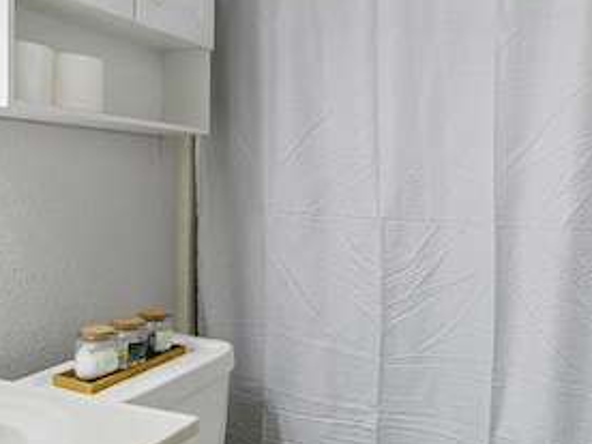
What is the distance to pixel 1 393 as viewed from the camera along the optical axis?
102cm

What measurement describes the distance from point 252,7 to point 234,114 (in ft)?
0.93

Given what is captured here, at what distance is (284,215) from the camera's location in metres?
1.64

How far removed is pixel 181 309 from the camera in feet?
5.85

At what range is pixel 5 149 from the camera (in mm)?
1245

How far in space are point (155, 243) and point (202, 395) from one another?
46 centimetres

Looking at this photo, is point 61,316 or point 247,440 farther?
point 247,440

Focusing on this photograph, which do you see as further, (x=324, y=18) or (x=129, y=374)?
(x=324, y=18)

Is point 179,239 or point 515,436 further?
point 179,239

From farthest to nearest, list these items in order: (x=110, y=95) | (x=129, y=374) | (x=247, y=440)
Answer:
(x=247, y=440), (x=110, y=95), (x=129, y=374)

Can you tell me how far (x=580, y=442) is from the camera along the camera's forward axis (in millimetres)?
1349

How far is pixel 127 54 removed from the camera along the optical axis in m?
1.52

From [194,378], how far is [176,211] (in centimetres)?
56

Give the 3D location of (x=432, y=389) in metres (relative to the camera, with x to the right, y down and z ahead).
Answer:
(0.32, 0.39, 1.51)

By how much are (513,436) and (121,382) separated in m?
0.84

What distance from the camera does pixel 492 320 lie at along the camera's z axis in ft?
4.66

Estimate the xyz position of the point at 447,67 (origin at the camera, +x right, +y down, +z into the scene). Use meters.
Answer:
(0.35, -0.36, 1.45)

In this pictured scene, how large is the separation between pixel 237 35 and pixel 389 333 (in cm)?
86

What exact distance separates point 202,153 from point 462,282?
77 centimetres

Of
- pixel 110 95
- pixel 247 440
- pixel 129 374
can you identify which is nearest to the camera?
pixel 129 374

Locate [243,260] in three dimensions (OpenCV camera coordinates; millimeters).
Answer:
(-135, 100, 1729)

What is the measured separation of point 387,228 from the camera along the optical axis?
152 centimetres

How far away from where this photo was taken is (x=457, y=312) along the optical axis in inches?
57.8
